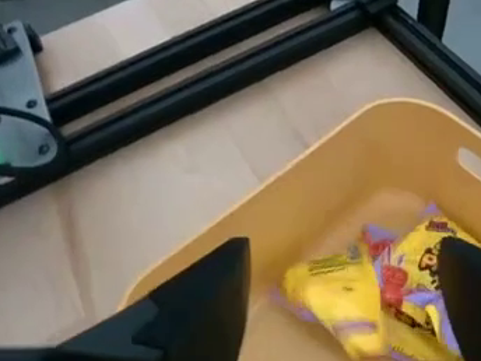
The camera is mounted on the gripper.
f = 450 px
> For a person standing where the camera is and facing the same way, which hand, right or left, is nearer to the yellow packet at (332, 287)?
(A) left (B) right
B
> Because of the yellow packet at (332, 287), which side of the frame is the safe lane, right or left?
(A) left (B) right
A
